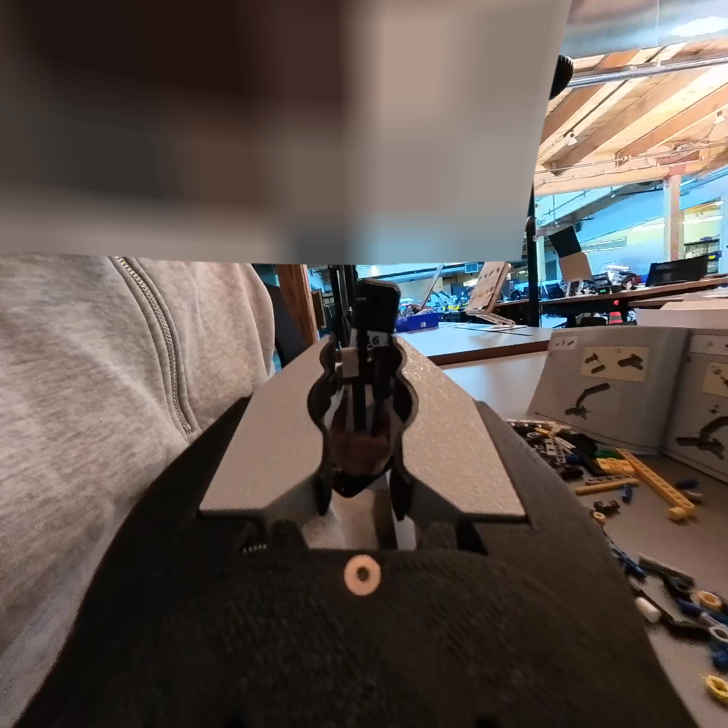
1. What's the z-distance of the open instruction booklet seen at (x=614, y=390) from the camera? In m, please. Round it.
0.33 meters
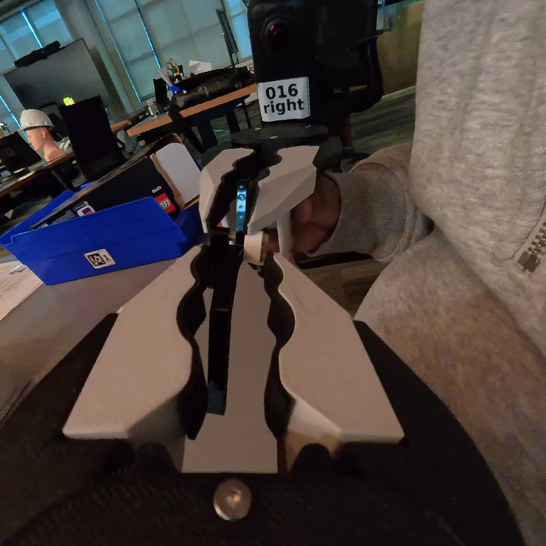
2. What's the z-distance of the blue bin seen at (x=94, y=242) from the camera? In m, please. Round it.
0.44 meters
